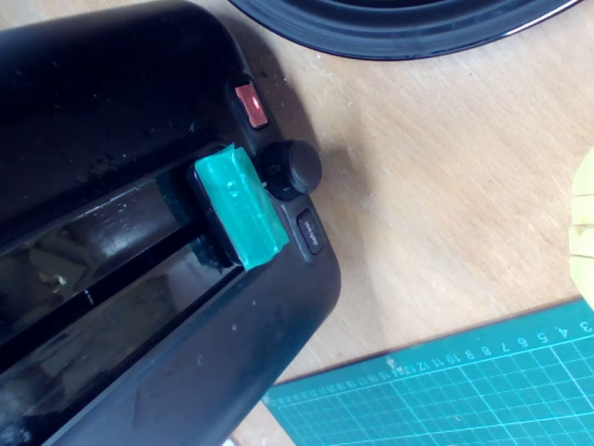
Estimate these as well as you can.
Tell me how far into the scene the surface at (333,189) sits, measured from the camera. I need it in centimeters. Use a full sentence. In this image, the depth of the surface at (333,189) is roughly 34.4 centimeters.
From where the camera stands, is the surface at (544,409) or the surface at (96,150) closer? Use a full sentence. In the comparison between the surface at (544,409) and the surface at (96,150), the closer to the camera is the surface at (96,150).
How much is the distance from the surface at (544,409) to the surface at (183,32)? I need it in centimeters. Use a full sentence. The segment joining the surface at (544,409) and the surface at (183,32) has a length of 34.8 centimeters.
Pick the farther one: the surface at (507,413) or the surface at (183,32). Use a full sentence. In terms of distance to the camera, between the surface at (507,413) and the surface at (183,32) the larger belongs to the surface at (507,413).
What's the distance from my viewpoint to the surface at (181,395)? I need it in centimeters. Use a full sentence. The distance between the lens and the surface at (181,395) is 22.0 centimeters.
